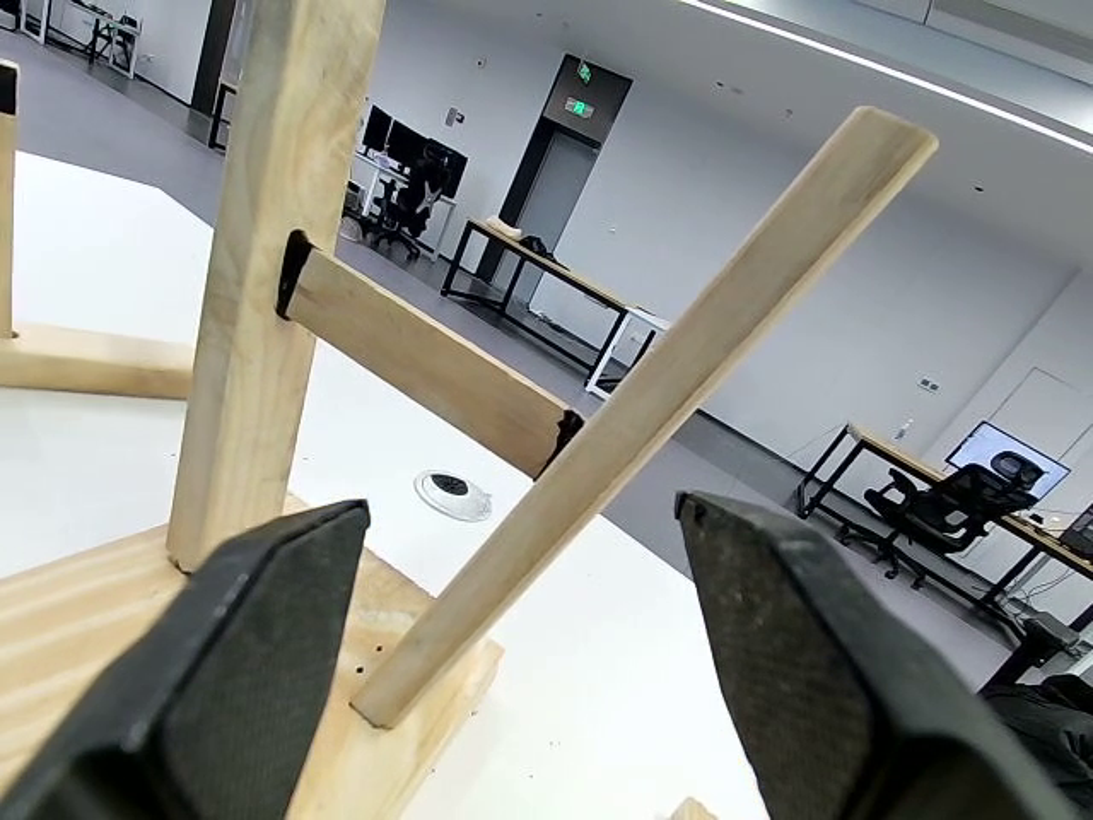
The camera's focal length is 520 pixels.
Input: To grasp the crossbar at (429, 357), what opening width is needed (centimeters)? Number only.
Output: 2.6
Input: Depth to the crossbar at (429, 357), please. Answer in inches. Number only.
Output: 6.5
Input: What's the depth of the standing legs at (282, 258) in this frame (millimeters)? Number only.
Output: 171
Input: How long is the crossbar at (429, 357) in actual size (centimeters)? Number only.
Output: 9.9
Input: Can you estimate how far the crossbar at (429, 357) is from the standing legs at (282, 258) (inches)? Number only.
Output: 2.3
